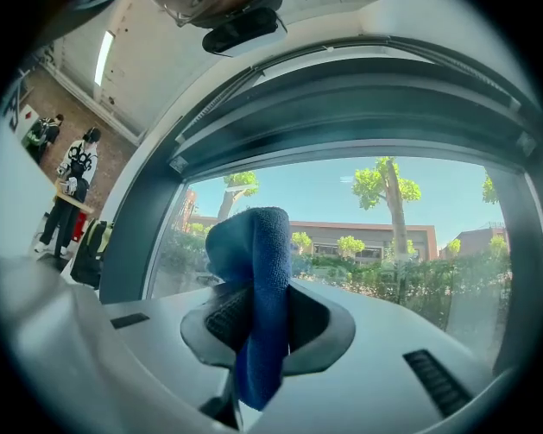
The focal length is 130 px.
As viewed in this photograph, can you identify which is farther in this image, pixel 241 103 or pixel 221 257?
pixel 241 103

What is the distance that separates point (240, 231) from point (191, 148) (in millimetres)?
285

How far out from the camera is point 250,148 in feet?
0.720

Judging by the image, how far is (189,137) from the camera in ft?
0.931

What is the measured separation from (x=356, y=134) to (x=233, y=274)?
22.4 centimetres

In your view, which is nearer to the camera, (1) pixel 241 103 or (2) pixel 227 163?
(1) pixel 241 103

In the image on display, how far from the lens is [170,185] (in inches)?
13.08

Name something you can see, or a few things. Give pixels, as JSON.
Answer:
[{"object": "cloth", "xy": [253, 255]}, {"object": "window glass", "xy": [410, 239]}]

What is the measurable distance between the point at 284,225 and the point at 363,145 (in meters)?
0.169

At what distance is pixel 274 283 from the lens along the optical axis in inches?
3.28

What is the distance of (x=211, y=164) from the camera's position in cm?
28.1

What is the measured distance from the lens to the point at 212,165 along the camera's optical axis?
27.9 cm

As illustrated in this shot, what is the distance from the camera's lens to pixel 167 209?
0.330 meters

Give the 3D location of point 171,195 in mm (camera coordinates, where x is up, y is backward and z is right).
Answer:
(65, -338, -306)

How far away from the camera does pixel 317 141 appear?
0.170 meters

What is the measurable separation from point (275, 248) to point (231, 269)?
0.154 feet

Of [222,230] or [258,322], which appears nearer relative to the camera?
[258,322]

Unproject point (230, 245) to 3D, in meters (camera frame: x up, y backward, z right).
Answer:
(-0.025, -0.110, -0.035)
